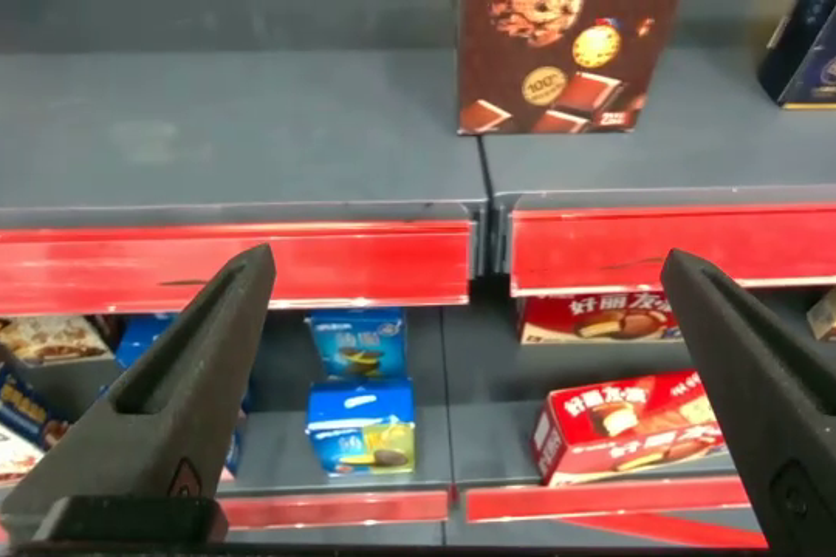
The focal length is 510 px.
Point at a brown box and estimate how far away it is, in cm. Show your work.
Pixel: (556, 54)
Opposite edges: (459, 67), (654, 67)
Size in the image = 654 - 459 = 195 px
Real size ≈ 9.0 cm
Depth = focal length × real size / size in the image = 510 × 9.0 / 195 = 23.5 cm
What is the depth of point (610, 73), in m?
0.231
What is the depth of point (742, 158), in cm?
24.3
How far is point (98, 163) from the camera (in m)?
0.241
